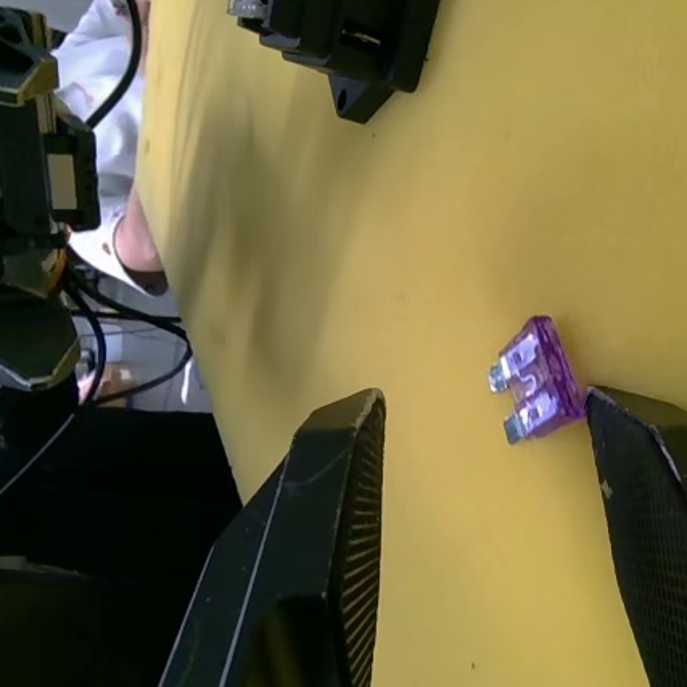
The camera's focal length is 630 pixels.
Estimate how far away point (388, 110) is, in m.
0.164
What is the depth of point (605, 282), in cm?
10.4
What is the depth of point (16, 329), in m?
0.196
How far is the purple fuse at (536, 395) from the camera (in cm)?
11.3
